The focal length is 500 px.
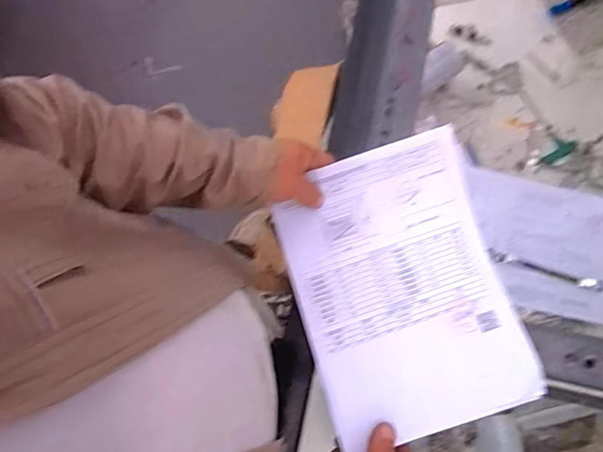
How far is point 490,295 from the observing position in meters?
0.547

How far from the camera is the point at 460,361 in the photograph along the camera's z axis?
0.528 metres

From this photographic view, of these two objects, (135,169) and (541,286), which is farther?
(541,286)

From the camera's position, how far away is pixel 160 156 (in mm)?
450

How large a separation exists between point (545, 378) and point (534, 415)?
236mm

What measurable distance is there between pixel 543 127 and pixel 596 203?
0.162 m

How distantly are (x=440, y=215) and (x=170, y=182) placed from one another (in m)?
0.294

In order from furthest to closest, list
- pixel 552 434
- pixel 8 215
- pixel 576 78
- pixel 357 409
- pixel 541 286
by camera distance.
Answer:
pixel 576 78
pixel 541 286
pixel 552 434
pixel 357 409
pixel 8 215

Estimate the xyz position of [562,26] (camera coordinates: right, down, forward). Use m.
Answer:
(0.498, -0.382, 0.952)

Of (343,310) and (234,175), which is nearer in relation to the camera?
(234,175)

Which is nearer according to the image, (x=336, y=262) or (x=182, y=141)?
(x=182, y=141)

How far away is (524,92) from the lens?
0.924 metres

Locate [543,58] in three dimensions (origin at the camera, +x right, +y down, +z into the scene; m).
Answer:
(0.457, -0.316, 0.945)

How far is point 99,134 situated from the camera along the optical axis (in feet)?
1.351

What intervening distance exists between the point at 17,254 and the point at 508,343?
469 millimetres

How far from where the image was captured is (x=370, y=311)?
542mm

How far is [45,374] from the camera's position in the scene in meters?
0.238

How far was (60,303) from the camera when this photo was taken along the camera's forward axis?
260 millimetres

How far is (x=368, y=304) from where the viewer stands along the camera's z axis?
0.545 metres

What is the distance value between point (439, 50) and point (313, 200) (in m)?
0.510

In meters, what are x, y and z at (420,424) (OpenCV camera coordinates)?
(0.118, 0.198, 0.509)

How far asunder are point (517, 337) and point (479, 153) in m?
0.451

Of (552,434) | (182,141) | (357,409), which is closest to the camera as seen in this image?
(182,141)
